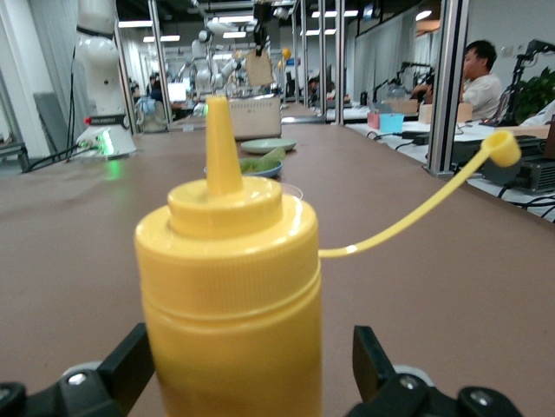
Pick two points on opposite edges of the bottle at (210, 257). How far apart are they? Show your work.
Real span ~ 5.5 cm
Edge pixels: (138, 258), (317, 256)
Span in the image = sqrt((317 - 138)**2 + (258 - 256)**2) = 179 px
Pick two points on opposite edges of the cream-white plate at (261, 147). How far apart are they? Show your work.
Real span ~ 18.0 cm
Edge pixels: (242, 148), (295, 144)
Span in the image = sqrt((295 - 242)**2 + (148 - 144)**2) = 53 px
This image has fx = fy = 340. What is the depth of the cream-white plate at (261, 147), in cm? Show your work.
Depth = focal length * real span / span in the image = 340 * 18.0 / 53 = 115.5 cm
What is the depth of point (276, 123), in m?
1.435
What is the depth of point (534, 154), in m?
0.707
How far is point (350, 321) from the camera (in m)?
0.306
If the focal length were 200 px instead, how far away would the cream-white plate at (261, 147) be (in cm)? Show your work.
Depth = focal length * real span / span in the image = 200 * 18.0 / 53 = 67.9 cm
